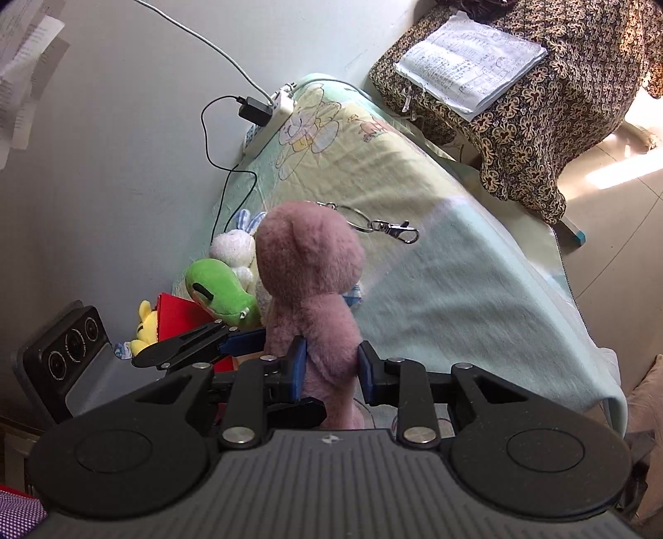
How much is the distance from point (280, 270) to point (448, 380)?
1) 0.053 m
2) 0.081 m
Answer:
2) 0.081 m
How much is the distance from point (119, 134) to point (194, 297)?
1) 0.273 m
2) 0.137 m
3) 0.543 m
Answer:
3) 0.543 m
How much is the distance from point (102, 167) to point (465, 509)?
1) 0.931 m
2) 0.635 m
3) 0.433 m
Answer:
1) 0.931 m
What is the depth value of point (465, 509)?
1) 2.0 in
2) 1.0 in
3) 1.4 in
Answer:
3) 1.4 in
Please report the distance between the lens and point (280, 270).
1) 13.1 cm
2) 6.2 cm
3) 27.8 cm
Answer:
1) 13.1 cm
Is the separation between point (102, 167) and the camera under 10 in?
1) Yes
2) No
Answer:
2) No
